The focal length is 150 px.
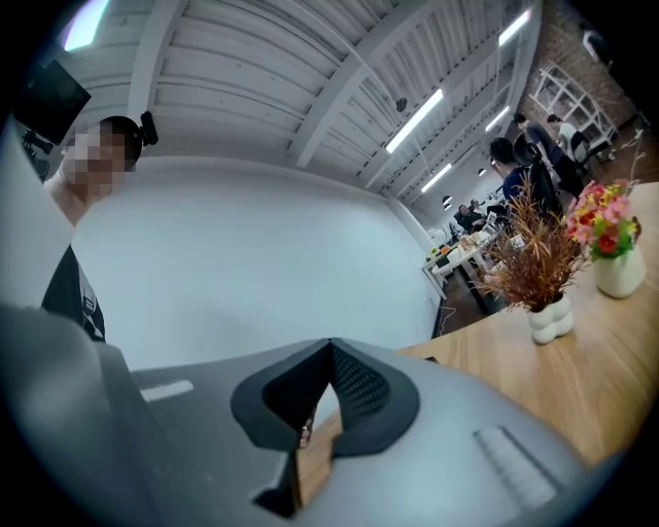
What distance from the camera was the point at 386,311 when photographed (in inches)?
55.27

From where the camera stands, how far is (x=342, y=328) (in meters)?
1.033

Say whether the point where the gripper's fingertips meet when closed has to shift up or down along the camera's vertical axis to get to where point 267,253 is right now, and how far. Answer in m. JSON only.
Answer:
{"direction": "up", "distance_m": 0.102}

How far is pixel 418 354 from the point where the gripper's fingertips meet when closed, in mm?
532

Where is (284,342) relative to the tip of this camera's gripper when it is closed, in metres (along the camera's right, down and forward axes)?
(-0.242, 0.393, 0.669)

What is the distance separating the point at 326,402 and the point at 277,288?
0.701 metres

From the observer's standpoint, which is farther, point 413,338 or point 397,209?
point 397,209

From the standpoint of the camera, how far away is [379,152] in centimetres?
262.7

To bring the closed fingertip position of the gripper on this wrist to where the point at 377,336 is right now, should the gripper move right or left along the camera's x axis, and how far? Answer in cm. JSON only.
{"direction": "right", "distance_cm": 39.1}

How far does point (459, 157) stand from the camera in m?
3.633

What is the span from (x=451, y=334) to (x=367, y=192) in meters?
3.096

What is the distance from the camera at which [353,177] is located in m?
3.027

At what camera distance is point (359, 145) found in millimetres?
2309

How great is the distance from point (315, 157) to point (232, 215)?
5.753 feet

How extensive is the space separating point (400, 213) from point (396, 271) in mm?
2455

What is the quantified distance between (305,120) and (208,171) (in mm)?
1238

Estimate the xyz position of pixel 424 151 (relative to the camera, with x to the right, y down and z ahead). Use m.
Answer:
(2.467, -2.855, 3.207)

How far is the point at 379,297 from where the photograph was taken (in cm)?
145.7

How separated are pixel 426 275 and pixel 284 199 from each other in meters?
2.634

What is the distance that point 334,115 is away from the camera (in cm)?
134.2

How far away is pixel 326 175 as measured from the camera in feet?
7.196

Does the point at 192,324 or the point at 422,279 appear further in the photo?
the point at 422,279

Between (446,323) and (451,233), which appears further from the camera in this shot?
(451,233)

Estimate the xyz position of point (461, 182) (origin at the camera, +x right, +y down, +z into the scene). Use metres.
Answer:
(4.439, -2.644, 3.997)

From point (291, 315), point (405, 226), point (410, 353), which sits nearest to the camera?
point (410, 353)

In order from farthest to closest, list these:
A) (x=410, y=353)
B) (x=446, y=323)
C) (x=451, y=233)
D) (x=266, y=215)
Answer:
(x=451, y=233) > (x=446, y=323) > (x=266, y=215) > (x=410, y=353)

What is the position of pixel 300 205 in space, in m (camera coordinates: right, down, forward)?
(-0.318, -0.586, 1.572)
